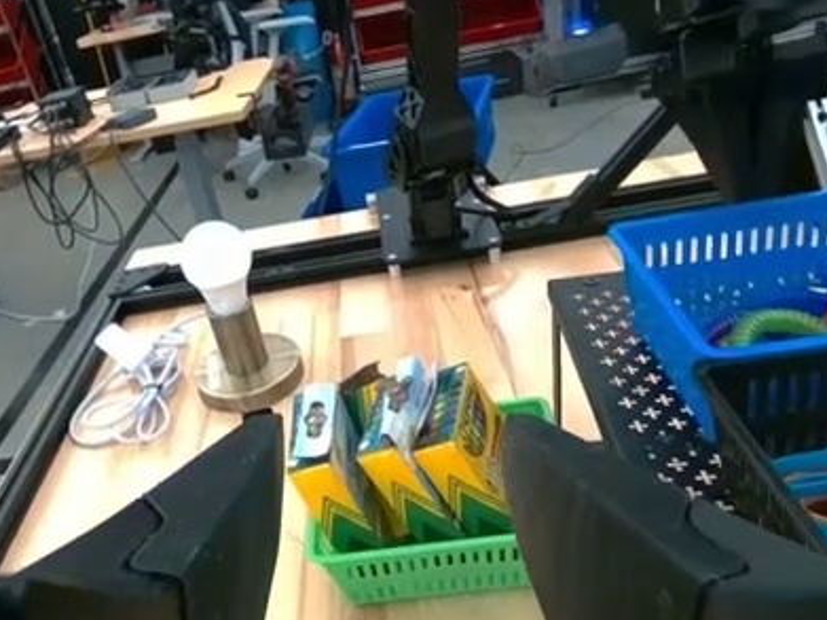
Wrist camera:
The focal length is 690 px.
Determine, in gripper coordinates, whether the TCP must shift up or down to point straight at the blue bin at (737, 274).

down

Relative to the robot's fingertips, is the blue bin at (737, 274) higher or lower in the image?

higher

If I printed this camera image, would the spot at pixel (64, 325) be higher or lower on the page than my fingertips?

higher

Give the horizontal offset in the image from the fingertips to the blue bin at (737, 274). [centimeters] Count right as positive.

19.5

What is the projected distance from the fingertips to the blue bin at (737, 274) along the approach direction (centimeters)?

24.3

